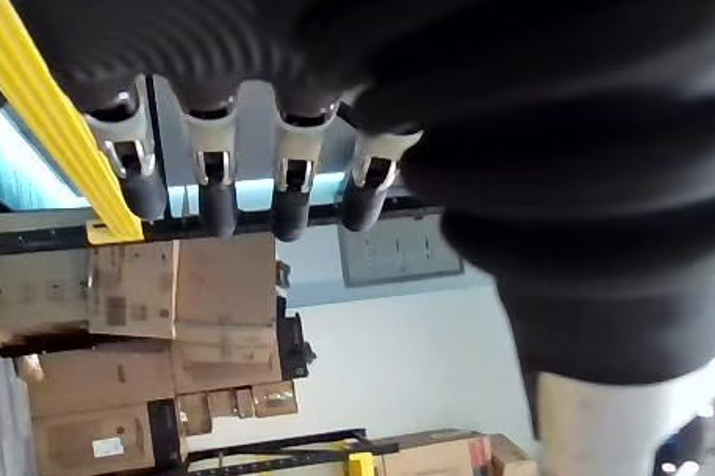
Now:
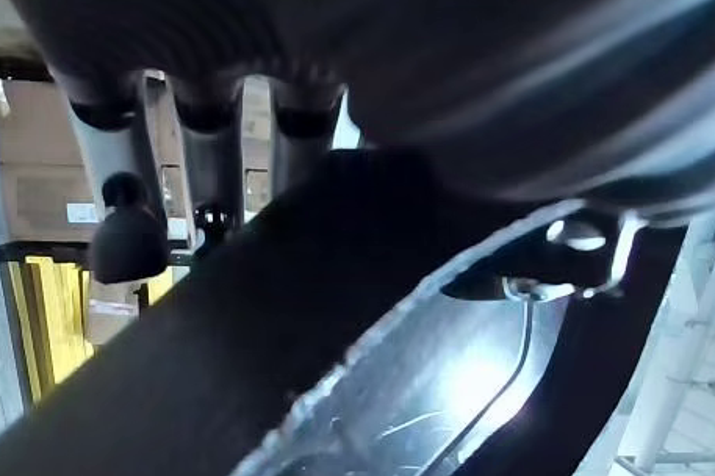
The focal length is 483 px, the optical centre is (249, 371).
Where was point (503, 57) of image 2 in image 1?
on the gripper
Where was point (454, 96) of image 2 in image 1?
on the gripper
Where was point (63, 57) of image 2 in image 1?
on the gripper
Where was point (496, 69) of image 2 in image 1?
on the gripper
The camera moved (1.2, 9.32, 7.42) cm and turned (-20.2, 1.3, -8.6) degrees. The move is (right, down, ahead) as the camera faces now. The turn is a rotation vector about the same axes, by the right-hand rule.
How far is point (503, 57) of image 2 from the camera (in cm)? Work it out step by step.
Same point in image 1: it moves with the camera, so can't triangulate
Depth by eye ~ 4.5 cm
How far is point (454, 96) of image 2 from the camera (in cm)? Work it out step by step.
Same point in image 1: it moves with the camera, so can't triangulate
Depth by eye ~ 5.1 cm
